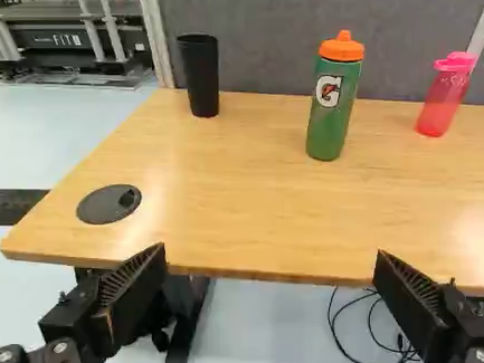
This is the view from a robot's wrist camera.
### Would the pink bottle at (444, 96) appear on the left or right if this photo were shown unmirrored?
Right

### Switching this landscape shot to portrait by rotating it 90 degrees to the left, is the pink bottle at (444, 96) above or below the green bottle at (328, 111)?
Above

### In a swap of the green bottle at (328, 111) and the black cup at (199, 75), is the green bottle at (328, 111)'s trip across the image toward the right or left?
Left

